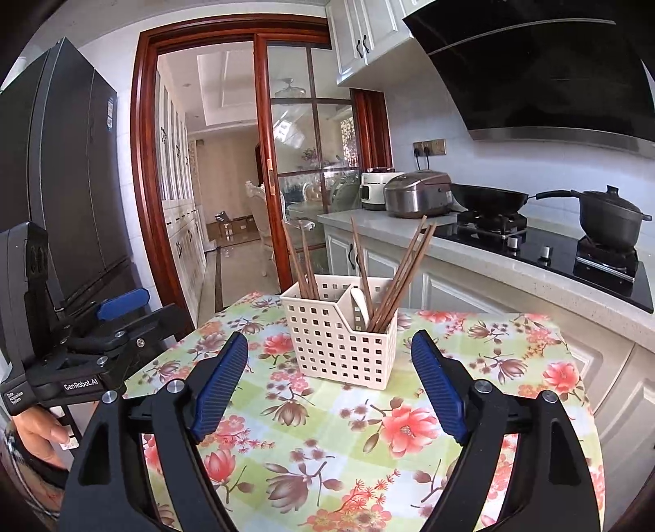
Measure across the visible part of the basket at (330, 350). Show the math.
True span ≈ 16.0 cm
Edges: (334, 380), (340, 276)
Apparent span = √((340 - 334)² + (380 - 276)²) = 104 px
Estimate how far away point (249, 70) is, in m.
2.486
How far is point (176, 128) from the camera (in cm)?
207.0
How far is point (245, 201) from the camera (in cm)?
566.3
